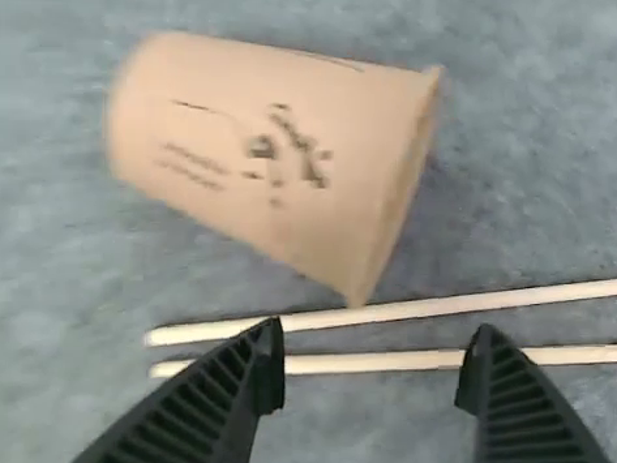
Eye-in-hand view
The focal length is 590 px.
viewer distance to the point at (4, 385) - 8 inches
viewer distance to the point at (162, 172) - 7 inches
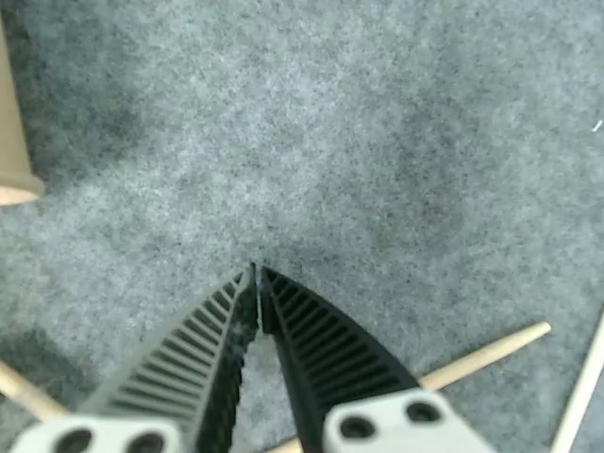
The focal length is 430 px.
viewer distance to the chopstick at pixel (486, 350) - 6 inches
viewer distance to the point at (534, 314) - 6 inches
